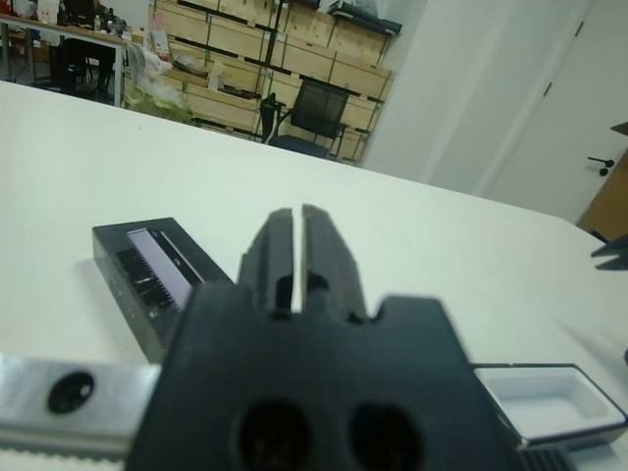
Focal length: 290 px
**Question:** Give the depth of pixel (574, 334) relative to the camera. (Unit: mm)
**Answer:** The distance from the camera to pixel (574, 334) is 287 millimetres.

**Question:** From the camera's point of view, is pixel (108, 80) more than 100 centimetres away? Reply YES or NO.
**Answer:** YES.

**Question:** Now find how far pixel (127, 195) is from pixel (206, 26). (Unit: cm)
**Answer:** From pixel (206, 26) to pixel (127, 195) it is 281.4 centimetres.

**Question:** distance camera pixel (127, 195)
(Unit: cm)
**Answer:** The depth of pixel (127, 195) is 28.3 centimetres.

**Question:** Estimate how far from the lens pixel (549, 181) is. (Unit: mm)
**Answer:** From the lens, pixel (549, 181) is about 2280 millimetres away.

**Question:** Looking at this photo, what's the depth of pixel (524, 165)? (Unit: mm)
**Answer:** Measured from the camera, pixel (524, 165) is 2524 millimetres away.

